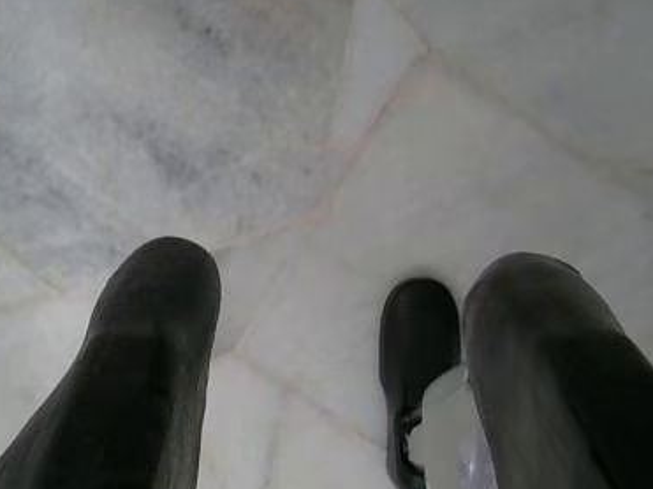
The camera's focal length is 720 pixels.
Who's closer to the camera, the spot at (602, 356) or the spot at (78, 213)? Answer in a sentence.

The spot at (602, 356) is in front.

Less than 300 millimetres from the camera: is that where the spot at (57, 218) is? Reply YES or NO.

NO

Does the spot at (76, 95) or the spot at (488, 359) sit farther from the camera? Answer in a sentence.

The spot at (76, 95) lies farther out.

